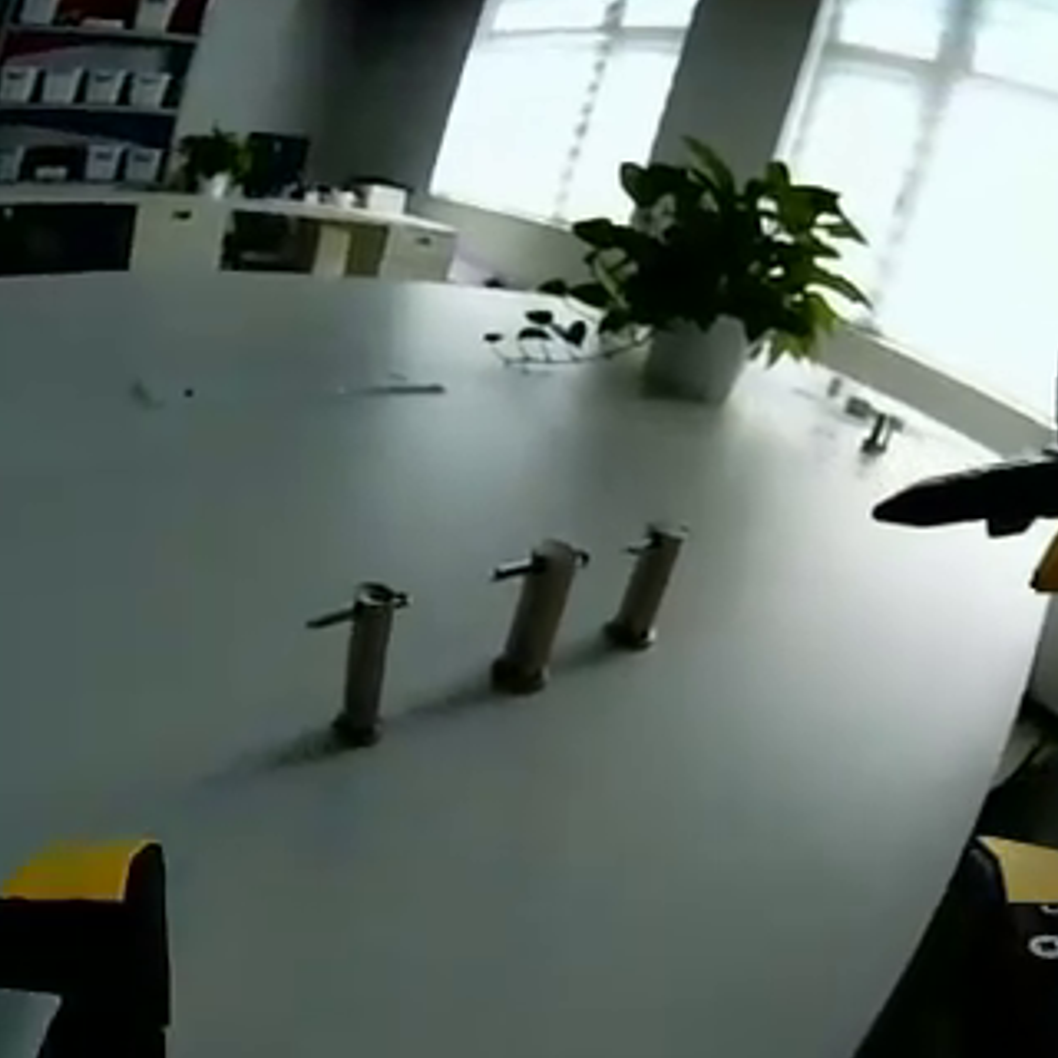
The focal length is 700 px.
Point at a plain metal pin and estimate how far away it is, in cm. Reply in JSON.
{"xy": [368, 616], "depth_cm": 22.3}
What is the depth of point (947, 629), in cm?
49.0
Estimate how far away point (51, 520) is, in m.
0.306
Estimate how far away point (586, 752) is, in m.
0.280
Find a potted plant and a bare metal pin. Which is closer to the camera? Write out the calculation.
Potted plant: pixel (722, 269), depth: about 83.6 cm
Bare metal pin: pixel (662, 537), depth: about 33.8 cm
Compare the depths: 33.8 < 83.6
Closer to the camera: bare metal pin
